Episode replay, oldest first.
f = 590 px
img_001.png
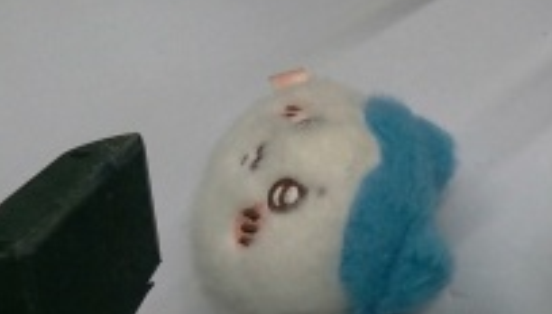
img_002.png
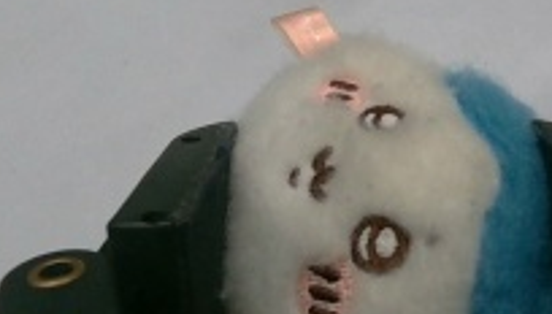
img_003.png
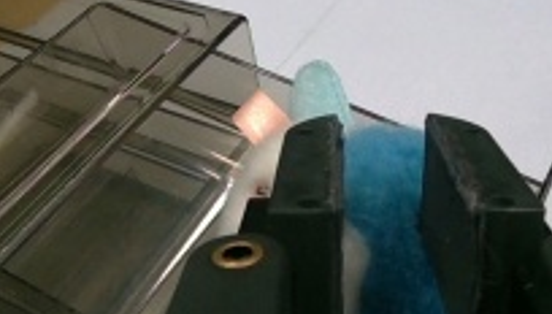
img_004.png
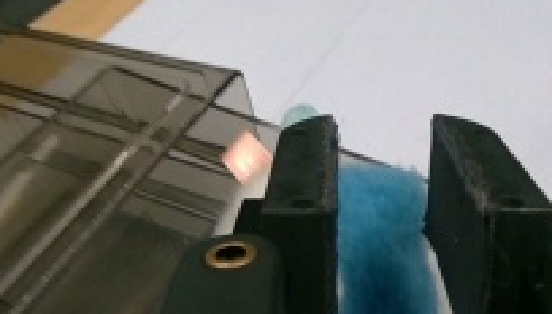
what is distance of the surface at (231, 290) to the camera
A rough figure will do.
70 millimetres
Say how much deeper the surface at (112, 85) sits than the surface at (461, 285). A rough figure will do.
109 millimetres
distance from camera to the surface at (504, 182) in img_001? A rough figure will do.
147 millimetres
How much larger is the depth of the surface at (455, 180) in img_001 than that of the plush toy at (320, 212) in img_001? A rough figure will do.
38 millimetres
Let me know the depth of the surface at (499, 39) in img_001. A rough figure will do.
185 millimetres
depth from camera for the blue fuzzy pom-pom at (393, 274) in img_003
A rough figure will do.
98 millimetres
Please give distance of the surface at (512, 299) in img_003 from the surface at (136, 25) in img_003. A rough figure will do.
133 millimetres
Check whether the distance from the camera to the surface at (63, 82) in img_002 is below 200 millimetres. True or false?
True
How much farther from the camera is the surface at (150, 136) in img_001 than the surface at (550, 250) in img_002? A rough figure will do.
113 millimetres
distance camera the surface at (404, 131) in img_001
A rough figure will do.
125 millimetres
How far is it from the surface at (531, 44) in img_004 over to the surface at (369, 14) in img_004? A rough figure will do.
101 millimetres
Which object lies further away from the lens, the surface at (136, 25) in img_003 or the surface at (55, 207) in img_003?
The surface at (136, 25) in img_003
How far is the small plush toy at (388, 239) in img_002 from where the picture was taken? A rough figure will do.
79 millimetres
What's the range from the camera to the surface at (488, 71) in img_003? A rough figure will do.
289 millimetres
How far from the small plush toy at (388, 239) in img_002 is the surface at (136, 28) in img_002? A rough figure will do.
114 millimetres
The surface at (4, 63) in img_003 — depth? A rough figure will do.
232 millimetres
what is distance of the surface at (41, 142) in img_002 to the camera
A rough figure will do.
153 millimetres
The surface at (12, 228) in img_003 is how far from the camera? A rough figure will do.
126 millimetres
